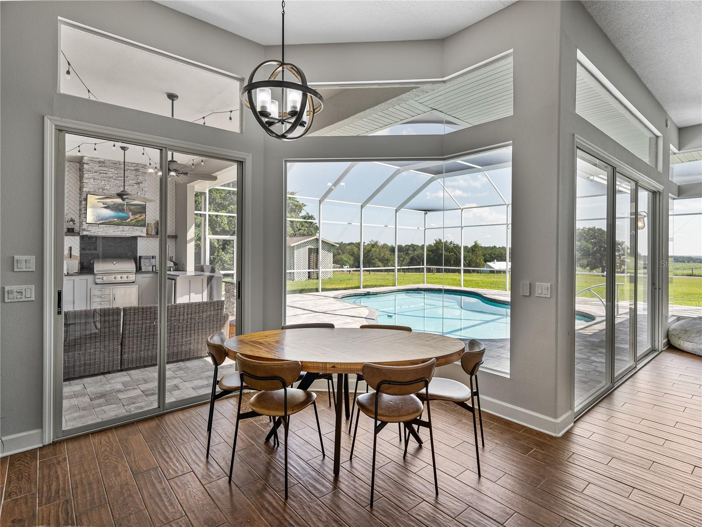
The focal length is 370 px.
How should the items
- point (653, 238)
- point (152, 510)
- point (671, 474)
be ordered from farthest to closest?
point (653, 238) → point (671, 474) → point (152, 510)

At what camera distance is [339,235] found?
411 centimetres

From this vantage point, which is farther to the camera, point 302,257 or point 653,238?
point 653,238

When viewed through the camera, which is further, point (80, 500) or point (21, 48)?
point (21, 48)

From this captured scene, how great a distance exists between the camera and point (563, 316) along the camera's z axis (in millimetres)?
2982

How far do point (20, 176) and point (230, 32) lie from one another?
2261 millimetres

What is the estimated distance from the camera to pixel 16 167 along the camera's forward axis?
8.39 feet

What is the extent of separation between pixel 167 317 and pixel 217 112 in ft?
6.62

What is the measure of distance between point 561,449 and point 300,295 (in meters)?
2.68

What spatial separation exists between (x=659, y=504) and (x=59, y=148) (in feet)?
15.0

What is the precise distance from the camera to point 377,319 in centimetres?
414

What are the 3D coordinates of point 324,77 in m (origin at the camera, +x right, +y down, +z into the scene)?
(-0.28, -1.92, 3.80)

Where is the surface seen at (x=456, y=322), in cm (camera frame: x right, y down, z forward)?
(108, 60, 377)

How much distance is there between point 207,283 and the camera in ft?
11.8

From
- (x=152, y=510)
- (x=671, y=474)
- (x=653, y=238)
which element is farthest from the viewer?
(x=653, y=238)

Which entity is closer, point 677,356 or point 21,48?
point 21,48

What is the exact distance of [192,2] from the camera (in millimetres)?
3172

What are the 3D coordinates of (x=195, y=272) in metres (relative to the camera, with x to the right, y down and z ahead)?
(-1.48, 0.08, 3.49)

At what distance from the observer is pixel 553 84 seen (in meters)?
2.89

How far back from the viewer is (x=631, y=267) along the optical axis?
14.8ft

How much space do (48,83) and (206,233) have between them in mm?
1568

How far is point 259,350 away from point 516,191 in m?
2.47

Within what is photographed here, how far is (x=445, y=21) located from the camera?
11.3ft
